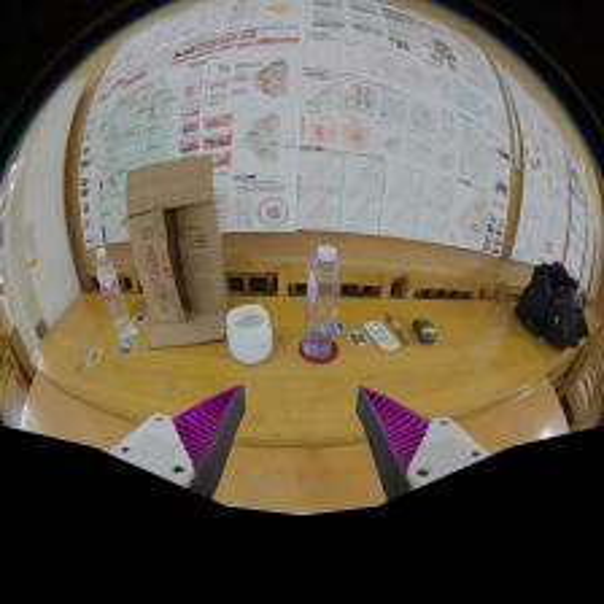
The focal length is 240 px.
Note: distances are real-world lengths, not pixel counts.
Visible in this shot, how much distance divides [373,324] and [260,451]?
414 millimetres

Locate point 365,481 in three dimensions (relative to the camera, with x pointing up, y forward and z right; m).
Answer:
(-0.305, 0.300, 0.107)

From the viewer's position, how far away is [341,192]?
59.7 centimetres

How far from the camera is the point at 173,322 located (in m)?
0.554

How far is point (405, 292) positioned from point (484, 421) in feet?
1.635

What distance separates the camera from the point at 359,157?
545mm

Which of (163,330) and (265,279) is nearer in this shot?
(163,330)

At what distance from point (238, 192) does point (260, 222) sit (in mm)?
105

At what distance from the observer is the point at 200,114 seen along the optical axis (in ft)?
1.471

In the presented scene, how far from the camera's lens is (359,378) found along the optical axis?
1.477ft

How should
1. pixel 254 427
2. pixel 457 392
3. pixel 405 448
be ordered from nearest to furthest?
pixel 405 448 → pixel 254 427 → pixel 457 392

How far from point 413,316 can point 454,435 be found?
63.0 cm

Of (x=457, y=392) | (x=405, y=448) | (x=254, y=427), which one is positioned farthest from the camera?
(x=457, y=392)

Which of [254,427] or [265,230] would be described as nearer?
[254,427]

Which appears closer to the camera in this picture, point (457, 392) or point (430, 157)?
point (457, 392)

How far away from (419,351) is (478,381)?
182mm

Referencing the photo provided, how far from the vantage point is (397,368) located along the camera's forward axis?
0.474 meters

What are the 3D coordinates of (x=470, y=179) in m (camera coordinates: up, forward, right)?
(0.408, 0.551, 0.563)

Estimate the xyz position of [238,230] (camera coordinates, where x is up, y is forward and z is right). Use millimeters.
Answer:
(200, 633, -181)

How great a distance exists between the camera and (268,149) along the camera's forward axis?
0.525m

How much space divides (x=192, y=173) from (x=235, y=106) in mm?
270

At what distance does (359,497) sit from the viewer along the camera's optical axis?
27.3cm

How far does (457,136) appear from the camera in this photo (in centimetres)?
47.5
